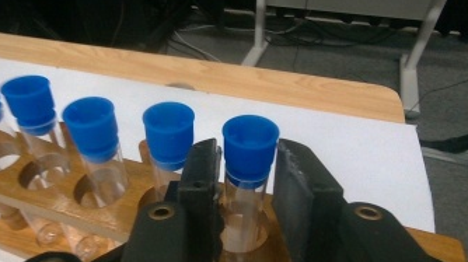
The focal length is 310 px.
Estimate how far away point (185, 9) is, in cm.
199.2
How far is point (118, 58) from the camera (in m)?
0.432
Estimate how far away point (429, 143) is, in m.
1.112
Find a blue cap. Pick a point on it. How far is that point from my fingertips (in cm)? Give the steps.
Where the fingertips would meet: pixel (240, 167), depth ≈ 11.2 cm
Blue cap: pixel (168, 118), depth ≈ 9.9 cm
Forward = object depth - fingertip depth = 9.9 - 11.2 = -1.3 cm
Right of the fingertips ≈ -2.4 cm
Down from the fingertips ≈ -1.7 cm
Total distance = √(forward² + right² + down²) = √((-1.3)² + (-2.4)² + (-1.7)²) = 3.2 cm
